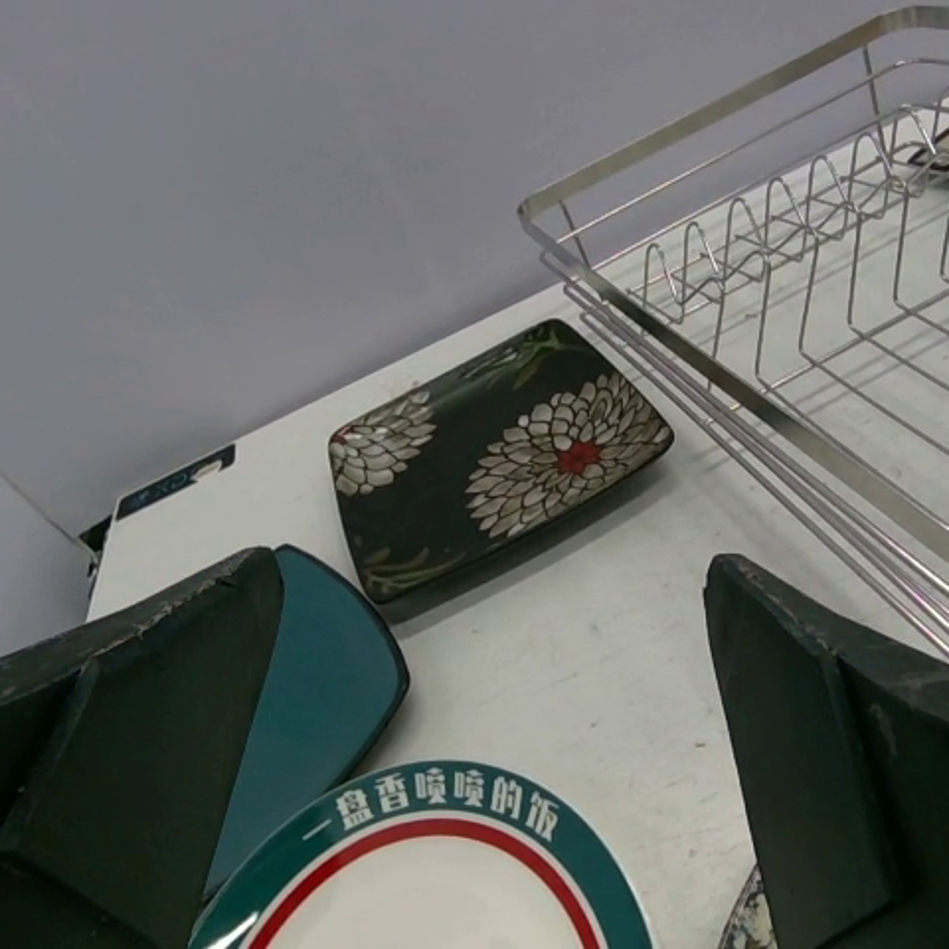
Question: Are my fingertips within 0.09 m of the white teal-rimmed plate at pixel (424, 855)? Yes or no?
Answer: No.

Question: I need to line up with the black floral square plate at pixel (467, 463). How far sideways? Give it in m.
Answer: Left 0.028 m.

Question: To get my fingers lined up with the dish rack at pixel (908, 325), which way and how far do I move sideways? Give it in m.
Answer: Right 0.236 m.

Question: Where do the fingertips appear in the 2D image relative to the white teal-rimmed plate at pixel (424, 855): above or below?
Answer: Above.

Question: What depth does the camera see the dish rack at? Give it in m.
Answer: 0.457 m.

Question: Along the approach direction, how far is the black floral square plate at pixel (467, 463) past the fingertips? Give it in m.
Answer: 0.244 m.

